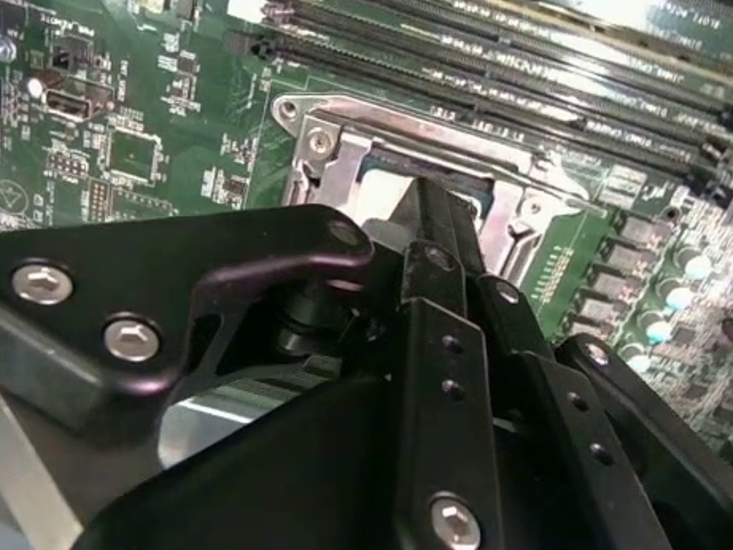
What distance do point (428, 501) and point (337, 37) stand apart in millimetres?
147

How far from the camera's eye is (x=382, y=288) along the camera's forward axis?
11.8 centimetres

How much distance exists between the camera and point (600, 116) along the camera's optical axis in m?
0.184

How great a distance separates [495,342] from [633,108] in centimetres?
10.9

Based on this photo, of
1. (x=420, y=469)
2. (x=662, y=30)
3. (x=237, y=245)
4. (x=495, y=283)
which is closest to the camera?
(x=420, y=469)

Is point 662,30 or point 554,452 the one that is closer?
point 554,452

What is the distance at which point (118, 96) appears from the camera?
19.7cm

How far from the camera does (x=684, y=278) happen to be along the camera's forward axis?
0.690ft

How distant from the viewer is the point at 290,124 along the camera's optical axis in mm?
194

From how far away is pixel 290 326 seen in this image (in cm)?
11.0

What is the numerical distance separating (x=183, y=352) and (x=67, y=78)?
153 millimetres

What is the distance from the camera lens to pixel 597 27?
0.569 ft

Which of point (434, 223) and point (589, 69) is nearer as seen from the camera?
point (434, 223)

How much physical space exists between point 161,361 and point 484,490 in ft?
0.129

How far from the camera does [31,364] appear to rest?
7.0 centimetres

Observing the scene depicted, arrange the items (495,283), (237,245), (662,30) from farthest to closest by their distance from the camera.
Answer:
(662,30) → (495,283) → (237,245)

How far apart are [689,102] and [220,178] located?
0.147 metres

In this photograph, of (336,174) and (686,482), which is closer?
(686,482)

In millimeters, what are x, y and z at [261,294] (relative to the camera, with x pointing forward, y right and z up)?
(108, -18, -3)

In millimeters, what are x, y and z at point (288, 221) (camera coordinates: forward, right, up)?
(110, -13, 9)

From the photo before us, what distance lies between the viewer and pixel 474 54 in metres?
0.179

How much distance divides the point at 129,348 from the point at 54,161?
164mm

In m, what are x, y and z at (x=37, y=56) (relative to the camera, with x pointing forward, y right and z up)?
(0.193, -0.101, 0.067)
